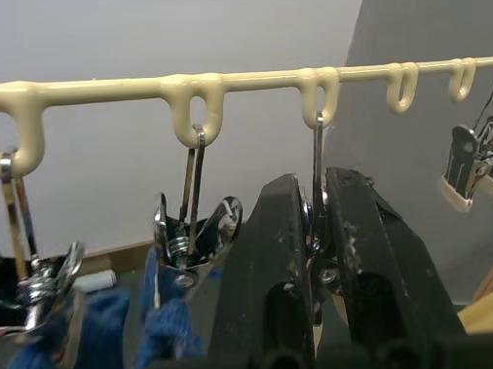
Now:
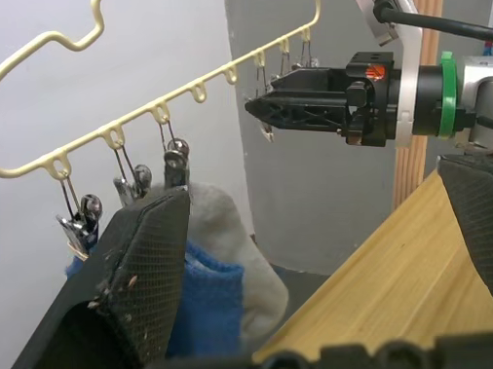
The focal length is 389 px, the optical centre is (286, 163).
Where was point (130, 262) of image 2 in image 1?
on the gripper
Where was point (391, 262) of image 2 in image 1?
out of view
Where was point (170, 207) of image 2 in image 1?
on the gripper
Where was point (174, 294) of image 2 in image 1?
on the gripper
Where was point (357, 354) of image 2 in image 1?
on the gripper
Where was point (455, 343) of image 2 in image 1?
on the gripper
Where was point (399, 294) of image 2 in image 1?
out of view
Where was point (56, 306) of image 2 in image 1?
on the gripper
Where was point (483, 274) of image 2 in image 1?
on the gripper
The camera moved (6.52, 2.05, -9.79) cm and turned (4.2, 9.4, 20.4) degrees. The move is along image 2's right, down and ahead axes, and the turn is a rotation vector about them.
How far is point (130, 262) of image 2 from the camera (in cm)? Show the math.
Same point in image 1: it moves with the camera, so can't triangulate
Depth by eye ≈ 6.8 cm
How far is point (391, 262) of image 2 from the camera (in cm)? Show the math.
Same point in image 1: out of view, so can't triangulate
Depth by eye ≈ 45.5 cm
